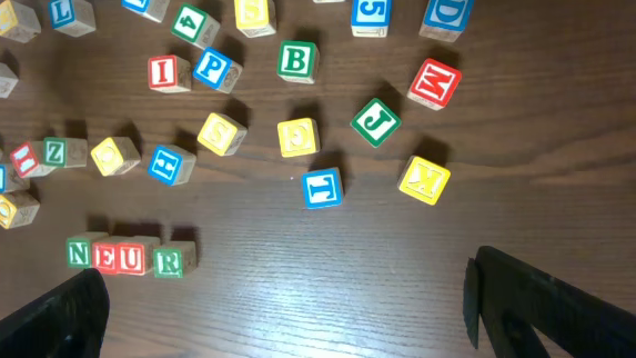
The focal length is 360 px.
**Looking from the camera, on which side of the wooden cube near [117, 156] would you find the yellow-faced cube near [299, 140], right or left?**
Right.

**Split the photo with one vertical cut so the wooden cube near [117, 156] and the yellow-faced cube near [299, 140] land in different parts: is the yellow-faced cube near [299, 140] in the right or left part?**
Right.

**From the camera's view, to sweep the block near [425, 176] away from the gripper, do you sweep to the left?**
No.

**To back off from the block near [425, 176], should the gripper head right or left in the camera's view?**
Left.

